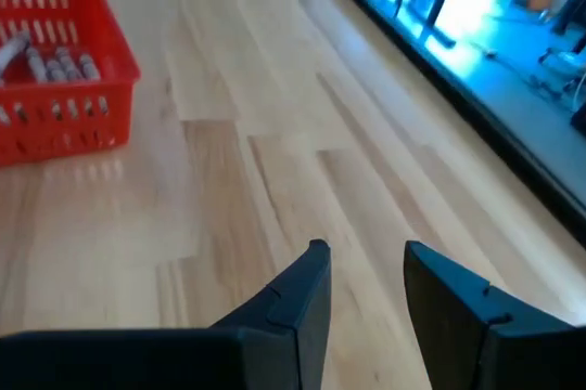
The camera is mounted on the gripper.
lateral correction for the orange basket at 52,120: left
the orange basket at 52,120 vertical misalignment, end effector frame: up: 3 cm
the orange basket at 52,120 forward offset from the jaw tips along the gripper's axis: 10 cm
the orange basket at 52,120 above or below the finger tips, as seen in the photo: above
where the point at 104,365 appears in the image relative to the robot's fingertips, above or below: below
